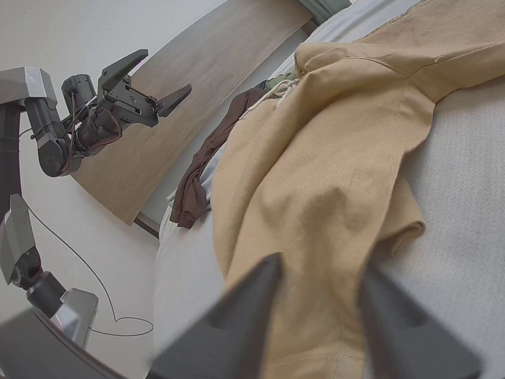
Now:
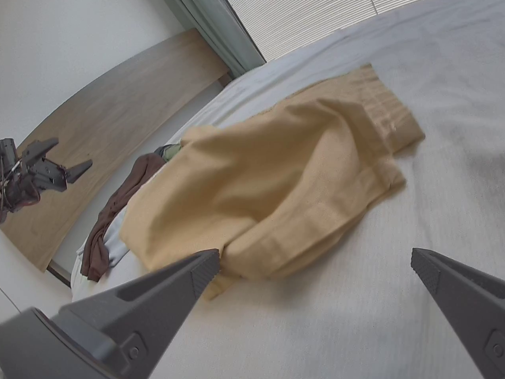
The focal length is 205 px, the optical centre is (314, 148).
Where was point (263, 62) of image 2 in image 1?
[349, 4]
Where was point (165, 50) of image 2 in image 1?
[246, 1]
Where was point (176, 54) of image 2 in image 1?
[257, 4]
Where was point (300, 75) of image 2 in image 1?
out of view
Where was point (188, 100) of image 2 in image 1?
[276, 48]
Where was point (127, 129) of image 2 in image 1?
[217, 79]
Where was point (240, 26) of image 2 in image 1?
out of view
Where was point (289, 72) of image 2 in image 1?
out of view
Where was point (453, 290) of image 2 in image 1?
on the gripper
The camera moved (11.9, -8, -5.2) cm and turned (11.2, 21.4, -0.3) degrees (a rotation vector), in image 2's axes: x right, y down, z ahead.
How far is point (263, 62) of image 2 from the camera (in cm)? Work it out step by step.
Same point in image 1: (349, 4)
Lens distortion: too large to triangulate
Estimated depth ≈ 126.3 cm
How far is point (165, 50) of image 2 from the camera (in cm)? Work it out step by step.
Same point in image 1: (246, 1)
Lens distortion: too large to triangulate
Estimated depth ≈ 95.8 cm
